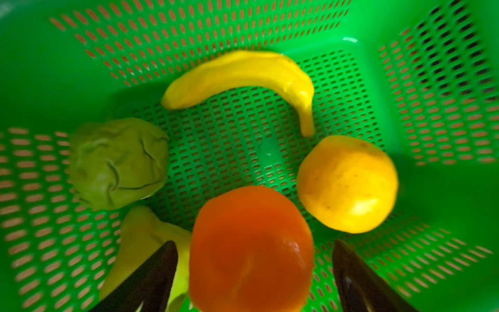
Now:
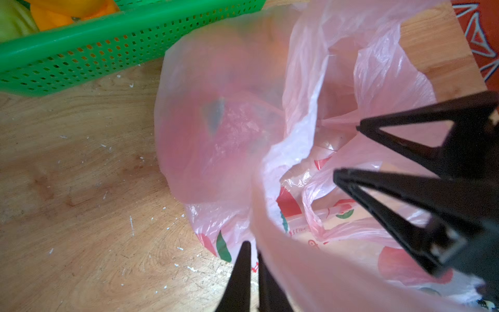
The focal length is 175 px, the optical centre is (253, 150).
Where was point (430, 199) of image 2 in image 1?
moved
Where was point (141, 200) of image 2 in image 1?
out of view
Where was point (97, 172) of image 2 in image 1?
out of view
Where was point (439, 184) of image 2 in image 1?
moved
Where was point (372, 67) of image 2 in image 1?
out of view
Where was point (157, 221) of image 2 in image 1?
out of view
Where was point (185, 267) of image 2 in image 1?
out of view
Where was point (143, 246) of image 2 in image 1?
out of view
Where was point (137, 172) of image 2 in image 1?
out of view
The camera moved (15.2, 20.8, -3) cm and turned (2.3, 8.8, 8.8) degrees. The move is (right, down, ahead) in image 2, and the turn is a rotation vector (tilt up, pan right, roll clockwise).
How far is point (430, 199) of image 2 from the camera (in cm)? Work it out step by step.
Same point in image 1: it moved, so can't triangulate
Depth ~ 9.0 cm
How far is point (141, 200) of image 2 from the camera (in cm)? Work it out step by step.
Same point in image 1: out of view, so can't triangulate
Depth ~ 20.4 cm
